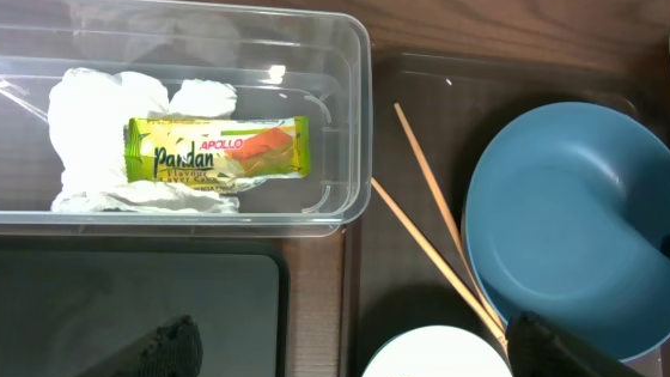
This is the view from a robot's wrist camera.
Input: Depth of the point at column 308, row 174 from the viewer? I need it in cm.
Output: 30.6
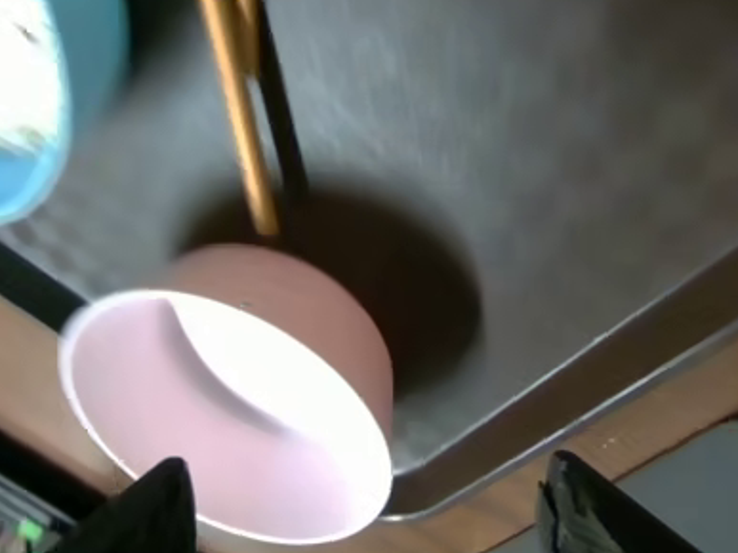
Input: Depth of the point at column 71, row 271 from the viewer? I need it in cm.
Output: 25.2
